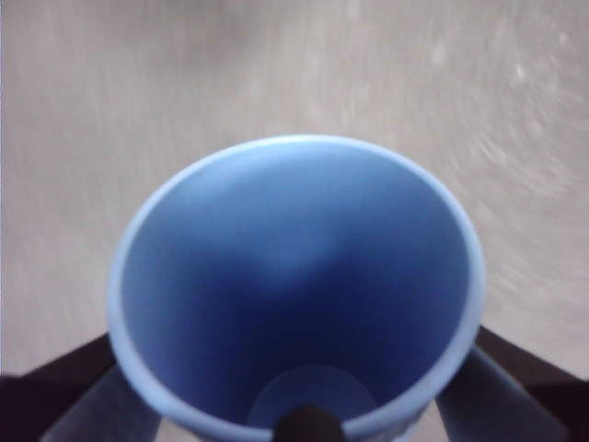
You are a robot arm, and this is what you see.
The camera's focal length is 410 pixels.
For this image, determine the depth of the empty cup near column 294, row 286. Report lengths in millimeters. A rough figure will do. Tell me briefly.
About 131 millimetres from the camera.

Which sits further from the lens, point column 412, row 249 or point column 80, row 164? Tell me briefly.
Point column 80, row 164 is further away.

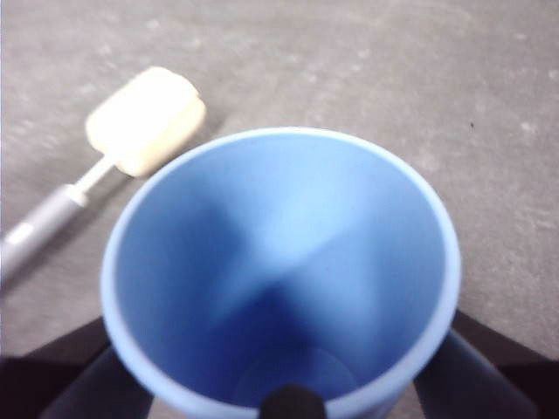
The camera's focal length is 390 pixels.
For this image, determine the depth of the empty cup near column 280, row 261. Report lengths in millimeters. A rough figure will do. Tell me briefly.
About 144 millimetres from the camera.

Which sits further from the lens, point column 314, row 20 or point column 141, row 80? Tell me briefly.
Point column 314, row 20 is further away.

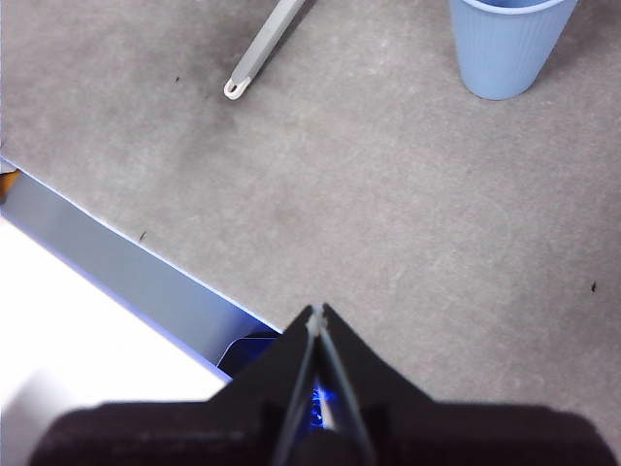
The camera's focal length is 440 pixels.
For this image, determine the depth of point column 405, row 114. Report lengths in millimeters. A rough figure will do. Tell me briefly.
About 350 millimetres from the camera.

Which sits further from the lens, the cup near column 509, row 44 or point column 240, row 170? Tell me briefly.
Point column 240, row 170 is further away.

